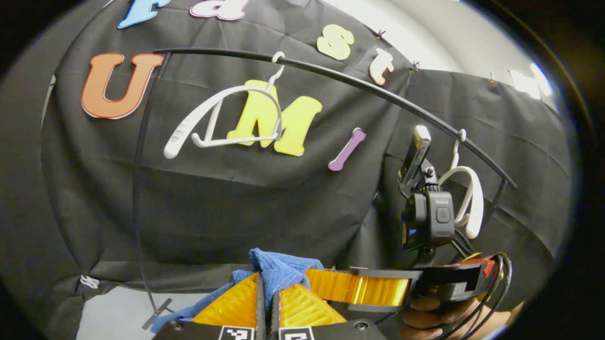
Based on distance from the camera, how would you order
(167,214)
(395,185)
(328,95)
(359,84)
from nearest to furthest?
1. (359,84)
2. (167,214)
3. (328,95)
4. (395,185)

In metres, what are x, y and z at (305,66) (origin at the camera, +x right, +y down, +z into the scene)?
(0.011, -0.183, 0.274)

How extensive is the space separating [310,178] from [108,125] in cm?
85.7

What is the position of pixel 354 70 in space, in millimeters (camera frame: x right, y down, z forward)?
(261, -533, 817)

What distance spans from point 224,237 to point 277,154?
0.502 meters

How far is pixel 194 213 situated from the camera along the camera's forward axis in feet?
2.277

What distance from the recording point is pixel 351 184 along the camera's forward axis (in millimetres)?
1018

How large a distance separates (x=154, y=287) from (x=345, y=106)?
1.605 meters

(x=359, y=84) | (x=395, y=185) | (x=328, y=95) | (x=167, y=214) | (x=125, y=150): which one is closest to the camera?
(x=359, y=84)

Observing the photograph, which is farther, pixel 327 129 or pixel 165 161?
pixel 327 129

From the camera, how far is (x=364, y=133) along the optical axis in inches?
36.81

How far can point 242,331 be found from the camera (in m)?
0.055

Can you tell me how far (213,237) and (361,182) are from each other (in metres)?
0.802

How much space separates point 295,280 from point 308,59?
2.742 feet

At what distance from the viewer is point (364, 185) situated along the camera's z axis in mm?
1036

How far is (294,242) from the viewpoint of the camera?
103.5cm

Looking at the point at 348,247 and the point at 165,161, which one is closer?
the point at 165,161

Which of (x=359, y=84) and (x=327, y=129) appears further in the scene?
(x=327, y=129)

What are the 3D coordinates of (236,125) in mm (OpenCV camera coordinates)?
(-224, -181, 654)

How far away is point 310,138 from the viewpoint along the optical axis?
2.713 feet

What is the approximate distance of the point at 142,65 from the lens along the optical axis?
40.4 centimetres

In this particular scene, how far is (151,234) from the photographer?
628mm

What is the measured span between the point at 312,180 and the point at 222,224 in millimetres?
453
